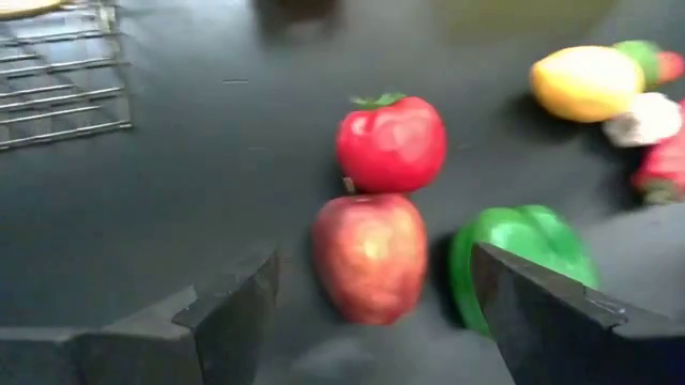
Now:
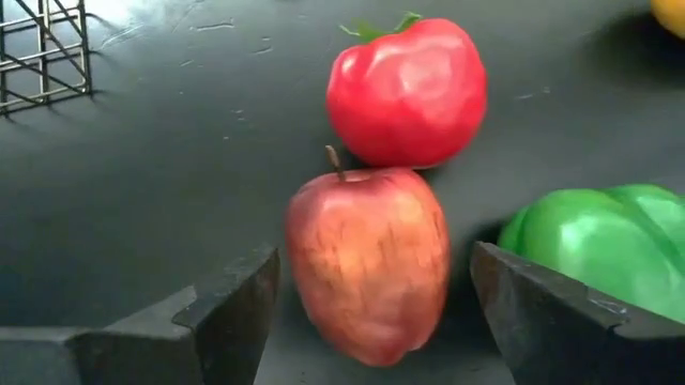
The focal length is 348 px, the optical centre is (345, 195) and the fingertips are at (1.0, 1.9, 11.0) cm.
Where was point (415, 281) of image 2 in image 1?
[410, 267]
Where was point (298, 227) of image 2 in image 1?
[332, 229]
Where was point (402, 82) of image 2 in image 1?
[396, 139]
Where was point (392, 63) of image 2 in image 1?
[389, 126]
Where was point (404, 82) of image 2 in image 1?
[396, 139]
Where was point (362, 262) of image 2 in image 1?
[377, 253]
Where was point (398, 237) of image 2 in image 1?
[399, 237]
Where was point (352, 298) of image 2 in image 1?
[371, 277]
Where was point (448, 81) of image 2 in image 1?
[424, 139]
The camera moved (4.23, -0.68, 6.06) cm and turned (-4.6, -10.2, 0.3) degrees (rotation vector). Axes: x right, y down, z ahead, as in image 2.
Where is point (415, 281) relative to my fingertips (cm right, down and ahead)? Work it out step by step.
Same point in image 1: (410, 267)
Lens distortion: small
Corrected for the turn = (410, 267) rotated by (4.6, 10.2, -0.3) degrees = (476, 241)
Disparity in x = 476 − 415 = 61 px
Pixels from centre = 476 − 345 = 131 px
Depth = (focal length × move right − pixels from centre × move ahead) / disparity = (348 × 4.23 − 131 × 6.06) / 61 = (1472.04 − 793.86) / 61 = 678.18 / 61 = 11.1 cm
Right of the camera = (x − centre x) × depth / focal length = (415 − 345) × 11.1 / 348 = 2.2 cm
Down from the camera = (y − centre y) × depth / focal length = (281 − 195) × 11.1 / 348 = 2.7 cm
Offset = (right, down, depth) − fingertips = (2.2, 2.7, 11.1) − (1.0, 1.9, 11.0) = (1.2, 0.8, 0.1) cm
Is that point where the fingertips would close? yes
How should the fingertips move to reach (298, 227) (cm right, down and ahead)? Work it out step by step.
Same point in image 1: (332, 229)
Lens distortion: small
Corrected for the turn = (332, 229) rotated by (4.6, 10.2, -0.3) degrees = (394, 201)
Disparity in x = 394 − 298 = 96 px
Pixels from centre = 394 − 345 = 49 px
Depth = (focal length × move right − pixels from centre × move ahead) / disparity = (348 × 4.23 − 49 × 6.06) / 96 = (1472.04 − 296.94) / 96 = 1175.1 / 96 = 12.2 cm
Right of the camera = (x − centre x) × depth / focal length = (298 − 345) × 12.2 / 348 = -1.6 cm
Down from the camera = (y − centre y) × depth / focal length = (227 − 195) × 12.2 / 348 = 1.1 cm
Offset = (right, down, depth) − fingertips = (-1.6, 1.1, 12.2) − (1.0, 1.9, 11.0) = (-2.6, -0.8, 1.2) cm
Is that point where the fingertips would close? maybe
